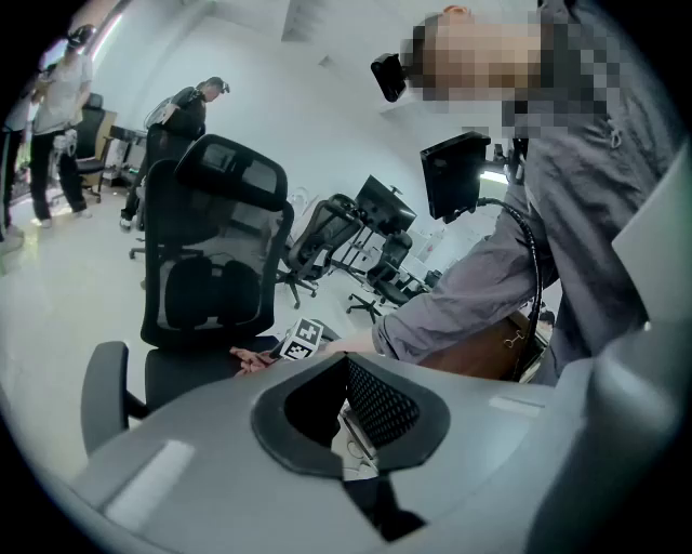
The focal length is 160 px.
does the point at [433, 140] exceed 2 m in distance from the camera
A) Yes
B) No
A
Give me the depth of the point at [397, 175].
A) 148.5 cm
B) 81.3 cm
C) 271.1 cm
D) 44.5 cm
C
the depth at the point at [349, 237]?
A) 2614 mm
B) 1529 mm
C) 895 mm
B
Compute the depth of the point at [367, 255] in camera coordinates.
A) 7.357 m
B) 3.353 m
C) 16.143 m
B
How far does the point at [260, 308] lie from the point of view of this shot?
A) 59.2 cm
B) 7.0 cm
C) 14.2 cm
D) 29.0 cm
A
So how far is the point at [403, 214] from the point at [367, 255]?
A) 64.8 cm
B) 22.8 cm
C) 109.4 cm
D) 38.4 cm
C
